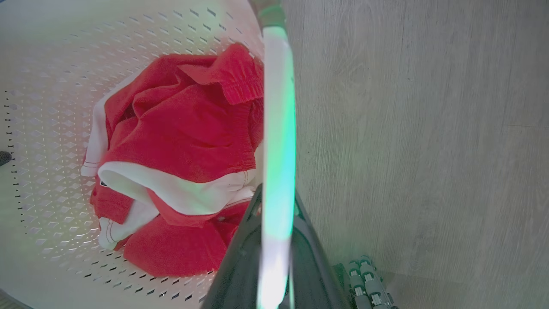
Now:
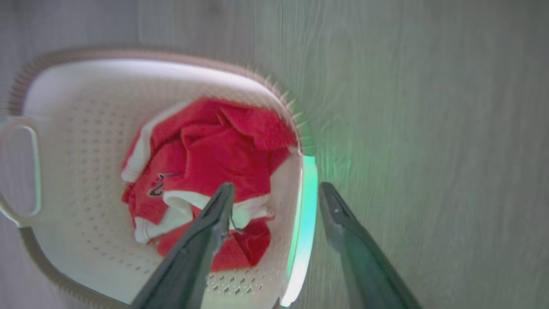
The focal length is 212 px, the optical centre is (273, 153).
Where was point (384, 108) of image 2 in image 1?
[393, 58]
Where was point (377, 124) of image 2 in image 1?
[388, 69]
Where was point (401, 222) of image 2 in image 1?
[402, 137]
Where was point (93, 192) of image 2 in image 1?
hidden
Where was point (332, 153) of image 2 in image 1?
[356, 89]
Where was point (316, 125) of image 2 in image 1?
[346, 70]
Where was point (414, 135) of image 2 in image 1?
[412, 77]
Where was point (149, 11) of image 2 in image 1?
out of view
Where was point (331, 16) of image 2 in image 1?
out of view
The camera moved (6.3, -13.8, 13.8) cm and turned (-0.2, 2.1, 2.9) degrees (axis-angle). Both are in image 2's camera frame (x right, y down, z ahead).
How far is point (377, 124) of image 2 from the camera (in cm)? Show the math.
In image 1: (388, 69)
Lens distortion: small
With the camera's turn undone = (388, 69) rotated by (0.2, -2.1, -2.9) degrees = (374, 64)
Parallax in y = 64 - 124 = -60 px
Pixels from centre = 64 - 153 = -89 px
Depth = (focal length * move down - pixels from centre * move ahead) / parallax = (212 * (-13.8) - (-89) * 13.8) / (-60) = (-2925.6 - (-1228.2)) / (-60) = -1697.4 / (-60) = 28.3 cm
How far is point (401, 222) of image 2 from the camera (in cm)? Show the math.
In image 1: (402, 137)
Lens distortion: small
With the camera's turn undone = (402, 137) rotated by (0.2, -2.1, -2.9) degrees = (391, 130)
Parallax in y = 130 - 222 = -92 px
Pixels from centre = 130 - 153 = -23 px
Depth = (focal length * move down - pixels from centre * move ahead) / parallax = (212 * (-13.8) - (-23) * 13.8) / (-92) = (-2925.6 - (-317.4)) / (-92) = -2608.2 / (-92) = 28.3 cm
